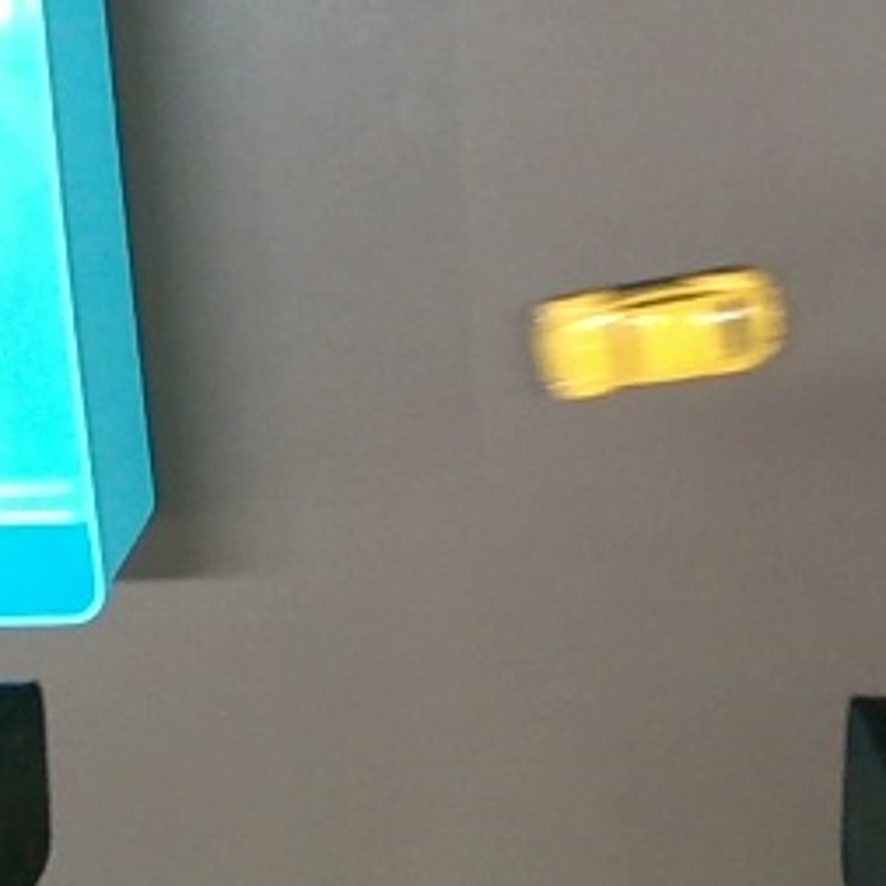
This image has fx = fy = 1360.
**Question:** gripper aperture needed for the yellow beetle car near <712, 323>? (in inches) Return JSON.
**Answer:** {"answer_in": 1.8}

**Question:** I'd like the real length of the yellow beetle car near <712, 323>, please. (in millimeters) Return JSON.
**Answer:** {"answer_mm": 114}

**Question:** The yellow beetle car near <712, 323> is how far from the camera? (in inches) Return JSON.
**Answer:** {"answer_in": 24.4}

